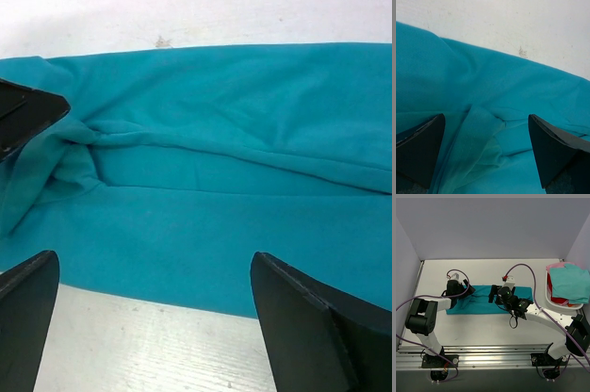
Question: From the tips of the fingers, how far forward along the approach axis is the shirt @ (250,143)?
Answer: Roughly 15.4cm.

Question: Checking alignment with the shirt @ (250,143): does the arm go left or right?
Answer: Right.

